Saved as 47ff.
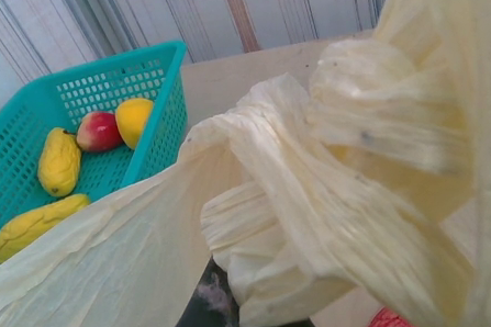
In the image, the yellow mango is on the left.
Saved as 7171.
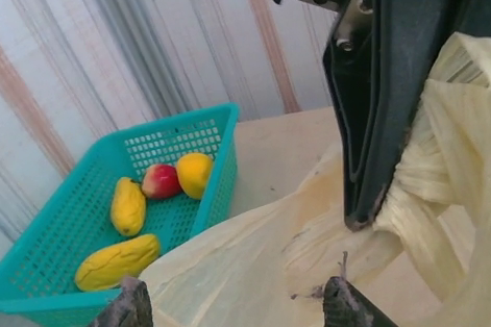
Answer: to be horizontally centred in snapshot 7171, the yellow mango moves right.
